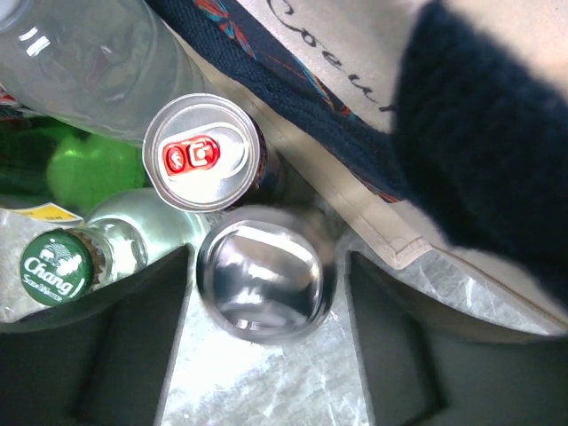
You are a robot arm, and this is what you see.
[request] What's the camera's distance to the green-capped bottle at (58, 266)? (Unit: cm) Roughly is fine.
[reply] 12cm
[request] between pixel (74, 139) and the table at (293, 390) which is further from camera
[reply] the table at (293, 390)
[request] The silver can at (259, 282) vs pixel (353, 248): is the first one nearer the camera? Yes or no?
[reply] yes
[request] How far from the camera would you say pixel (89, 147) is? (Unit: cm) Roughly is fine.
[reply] 19cm
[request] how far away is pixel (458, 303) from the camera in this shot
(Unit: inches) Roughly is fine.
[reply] 11in
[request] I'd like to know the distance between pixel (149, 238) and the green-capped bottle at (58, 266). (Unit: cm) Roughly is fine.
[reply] 4cm
